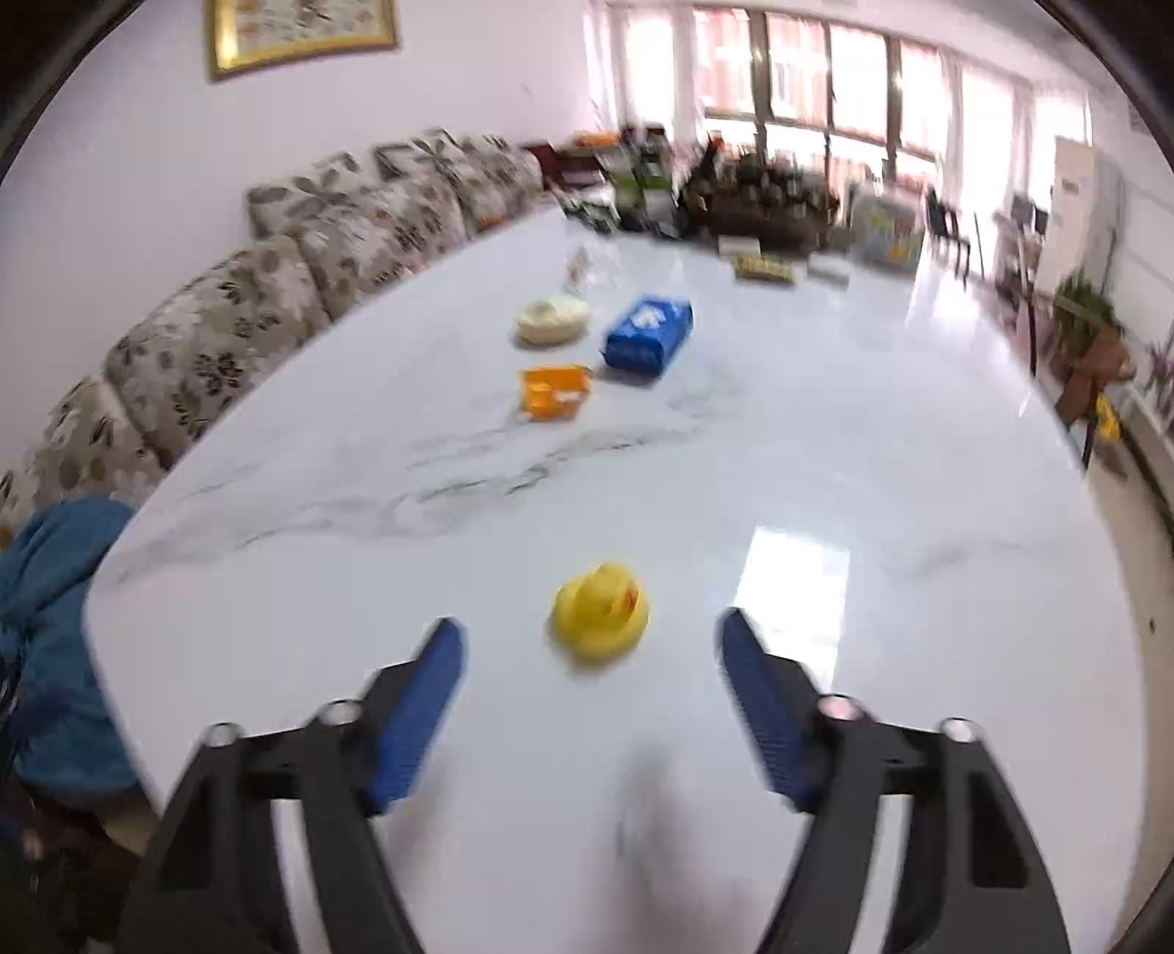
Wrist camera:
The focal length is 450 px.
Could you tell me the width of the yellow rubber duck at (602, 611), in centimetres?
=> I'd estimate 4.0cm.
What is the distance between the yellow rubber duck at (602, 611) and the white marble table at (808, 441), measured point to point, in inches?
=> 6.5in
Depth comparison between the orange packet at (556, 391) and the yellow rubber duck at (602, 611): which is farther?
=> It's the orange packet.
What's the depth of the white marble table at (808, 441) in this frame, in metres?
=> Roughly 0.242m.
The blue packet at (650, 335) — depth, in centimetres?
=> Estimated at 28.2cm.
